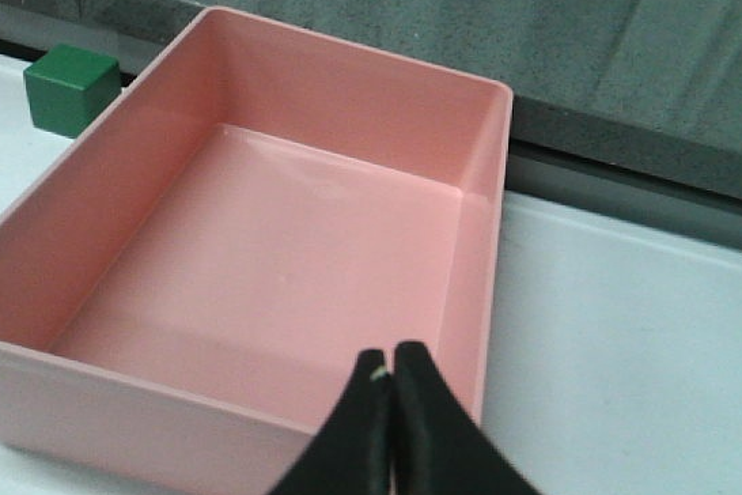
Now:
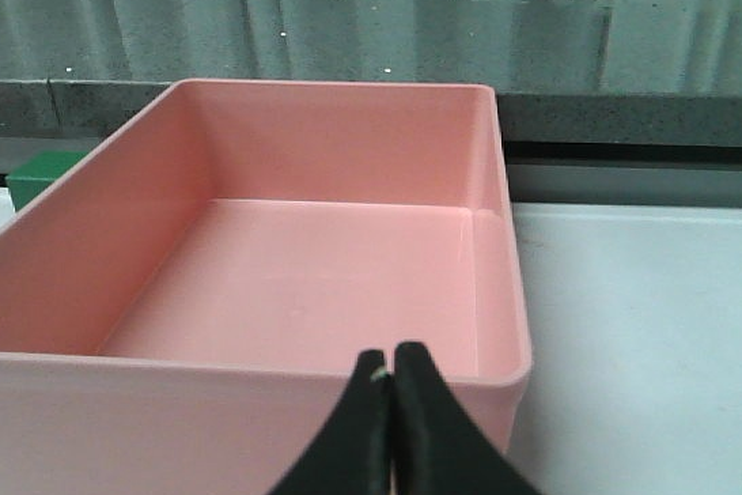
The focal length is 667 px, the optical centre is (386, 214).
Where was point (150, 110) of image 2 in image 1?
[177, 46]
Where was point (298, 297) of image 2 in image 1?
[287, 259]
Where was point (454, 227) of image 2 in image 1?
[443, 209]
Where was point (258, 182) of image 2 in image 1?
[268, 119]
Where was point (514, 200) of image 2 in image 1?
[506, 192]
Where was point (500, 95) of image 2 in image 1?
[518, 96]
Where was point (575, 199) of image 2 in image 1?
[561, 199]
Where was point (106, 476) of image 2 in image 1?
[105, 437]
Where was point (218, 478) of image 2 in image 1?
[199, 460]
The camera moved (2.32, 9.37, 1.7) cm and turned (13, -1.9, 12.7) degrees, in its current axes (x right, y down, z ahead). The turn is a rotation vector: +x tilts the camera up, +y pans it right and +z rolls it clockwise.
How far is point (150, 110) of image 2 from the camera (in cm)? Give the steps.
Same point in image 1: (177, 46)
Lens distortion: small
Without the rotation = (177, 46) rotated by (-13, 1.9, -12.7) degrees = (191, 246)
Shift in y = 246 − 110 = 136 px
Pixels from centre = 246 − 214 = 32 px
Depth = (focal length × move down − pixels from centre × move ahead) / shift = (667 × 9.37 − 32 × 1.7) / 136 = (6249.79 − 54.4) / 136 = 6195.39 / 136 = 45.6 cm
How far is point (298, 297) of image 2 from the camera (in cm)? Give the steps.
Same point in image 1: (287, 259)
Lens distortion: small
Without the rotation = (287, 259) rotated by (-13, 1.9, -12.7) degrees = (335, 434)
Shift in y = 434 − 297 = 137 px
Pixels from centre = 434 − 214 = 220 px
Depth = (focal length × move down − pixels from centre × move ahead) / shift = (667 × 9.37 − 220 × 1.7) / 137 = (6249.79 − 374) / 137 = 5875.79 / 137 = 42.9 cm
